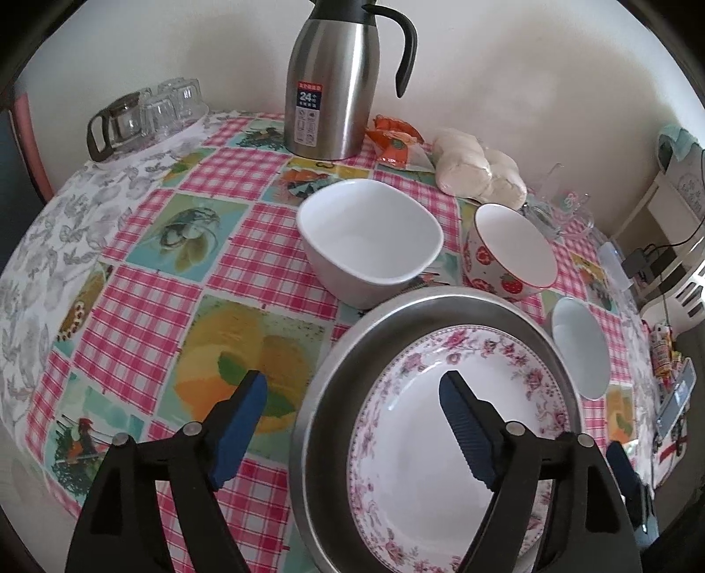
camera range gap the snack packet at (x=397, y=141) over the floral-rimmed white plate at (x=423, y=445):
0.176 m.
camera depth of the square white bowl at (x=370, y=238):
0.276 m.
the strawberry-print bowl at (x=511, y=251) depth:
0.275 m.
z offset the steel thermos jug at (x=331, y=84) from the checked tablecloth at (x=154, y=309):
0.056 m.
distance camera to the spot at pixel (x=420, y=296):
0.173 m.
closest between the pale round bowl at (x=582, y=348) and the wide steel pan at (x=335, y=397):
The wide steel pan.
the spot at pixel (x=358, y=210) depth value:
0.251 m.
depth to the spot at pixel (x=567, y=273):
0.321 m.
